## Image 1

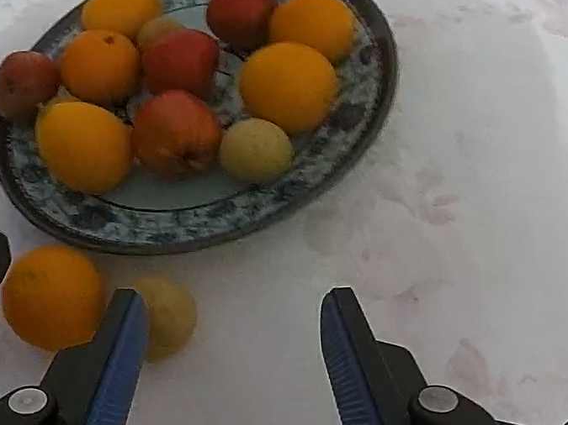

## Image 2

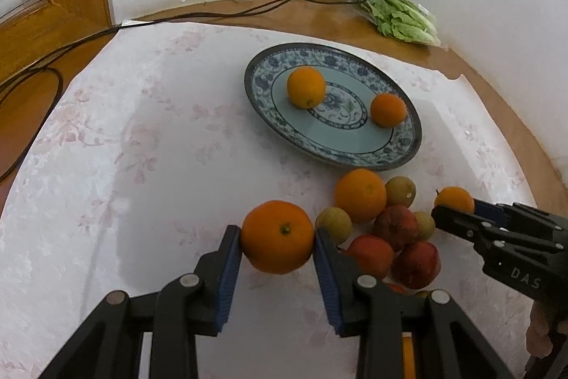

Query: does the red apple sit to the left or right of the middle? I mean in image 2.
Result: Right
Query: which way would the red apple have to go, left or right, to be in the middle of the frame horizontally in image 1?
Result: Right
